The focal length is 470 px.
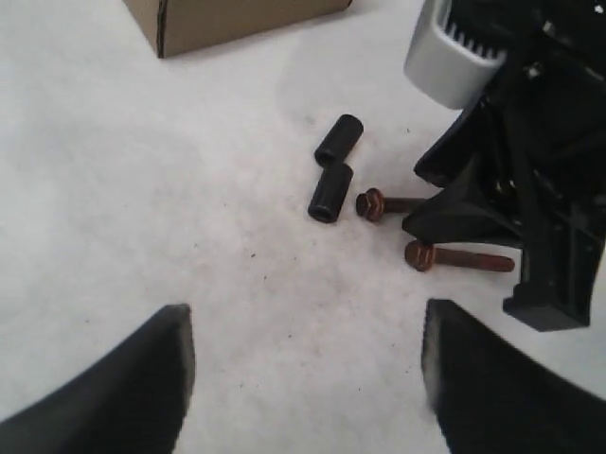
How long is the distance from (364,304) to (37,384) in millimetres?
157

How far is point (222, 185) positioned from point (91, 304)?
0.284 feet

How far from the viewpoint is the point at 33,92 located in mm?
241

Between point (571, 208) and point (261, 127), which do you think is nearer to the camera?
point (571, 208)

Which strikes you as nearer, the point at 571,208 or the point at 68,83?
the point at 571,208

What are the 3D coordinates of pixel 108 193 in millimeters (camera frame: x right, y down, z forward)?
(-97, -7, 234)

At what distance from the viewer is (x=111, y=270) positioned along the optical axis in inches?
8.69

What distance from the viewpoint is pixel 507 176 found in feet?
0.652

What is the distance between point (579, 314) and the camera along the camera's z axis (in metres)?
0.160

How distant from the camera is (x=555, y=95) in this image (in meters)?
0.167

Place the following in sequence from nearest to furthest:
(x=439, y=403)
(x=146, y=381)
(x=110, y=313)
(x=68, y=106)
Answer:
1. (x=146, y=381)
2. (x=439, y=403)
3. (x=110, y=313)
4. (x=68, y=106)

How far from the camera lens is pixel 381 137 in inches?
11.98

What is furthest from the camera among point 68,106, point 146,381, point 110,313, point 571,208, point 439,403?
point 68,106

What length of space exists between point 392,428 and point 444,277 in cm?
9.1

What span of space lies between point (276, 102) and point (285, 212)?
0.239 feet

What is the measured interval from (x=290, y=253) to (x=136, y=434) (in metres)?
0.172

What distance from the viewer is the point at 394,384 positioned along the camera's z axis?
24.5 centimetres

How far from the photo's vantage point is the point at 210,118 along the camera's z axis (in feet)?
0.882

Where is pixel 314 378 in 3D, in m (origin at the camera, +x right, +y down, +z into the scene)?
(0.006, 0.085, 0.233)

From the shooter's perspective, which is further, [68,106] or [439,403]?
[68,106]

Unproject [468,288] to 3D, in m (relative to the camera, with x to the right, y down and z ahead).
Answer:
(0.099, 0.049, 0.282)

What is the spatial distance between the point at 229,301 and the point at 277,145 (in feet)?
0.317

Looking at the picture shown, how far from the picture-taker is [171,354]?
3.96 inches
